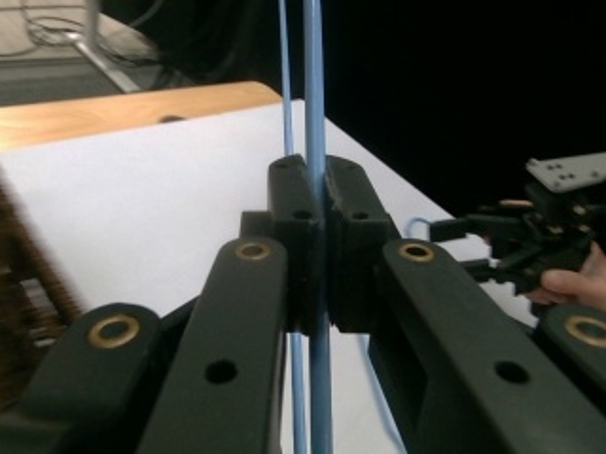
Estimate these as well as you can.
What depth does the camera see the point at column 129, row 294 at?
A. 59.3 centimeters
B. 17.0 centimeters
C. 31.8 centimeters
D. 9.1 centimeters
C
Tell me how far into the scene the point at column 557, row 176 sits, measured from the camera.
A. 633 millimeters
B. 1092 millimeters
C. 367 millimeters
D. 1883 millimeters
C
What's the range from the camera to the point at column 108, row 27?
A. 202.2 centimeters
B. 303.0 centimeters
A
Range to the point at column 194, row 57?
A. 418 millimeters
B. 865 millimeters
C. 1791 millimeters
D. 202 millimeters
C
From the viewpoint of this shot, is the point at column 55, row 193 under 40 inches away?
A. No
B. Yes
B
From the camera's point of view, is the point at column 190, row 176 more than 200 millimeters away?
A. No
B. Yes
B
